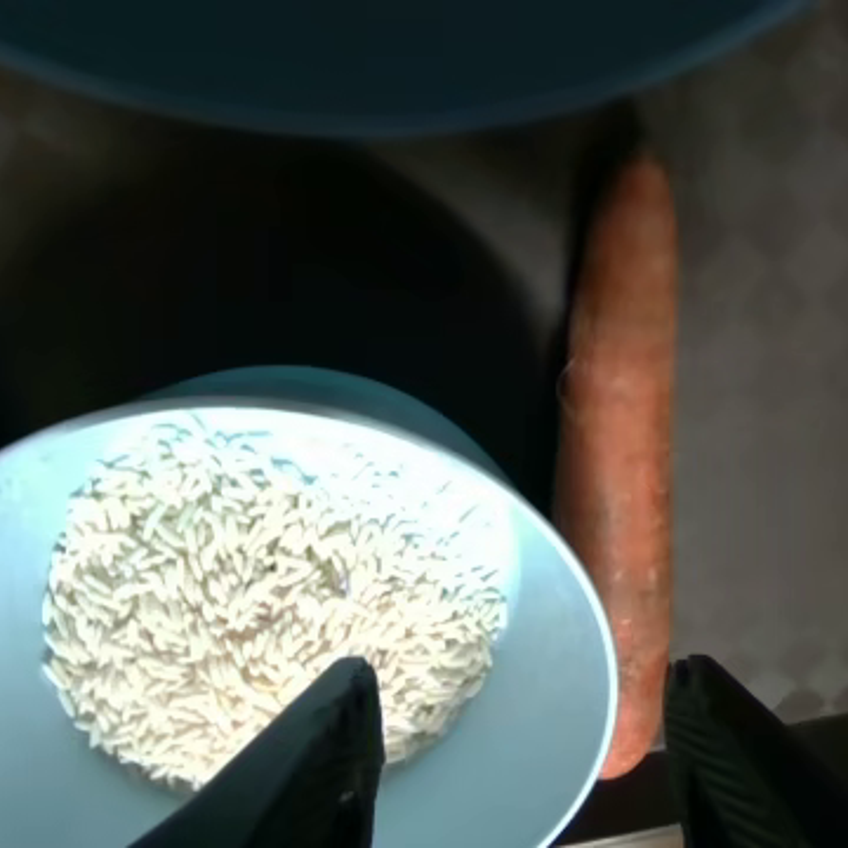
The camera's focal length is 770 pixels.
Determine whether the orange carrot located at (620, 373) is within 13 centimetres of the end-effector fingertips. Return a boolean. True
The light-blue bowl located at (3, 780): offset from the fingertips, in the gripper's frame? 9.4 centimetres to the left, 4.7 centimetres down and 2.4 centimetres forward
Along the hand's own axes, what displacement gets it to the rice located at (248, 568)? 5.4 centimetres to the left, 2.0 centimetres down and 5.3 centimetres forward
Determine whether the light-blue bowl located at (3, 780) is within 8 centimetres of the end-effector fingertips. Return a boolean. False
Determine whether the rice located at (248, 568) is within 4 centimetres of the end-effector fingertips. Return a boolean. False
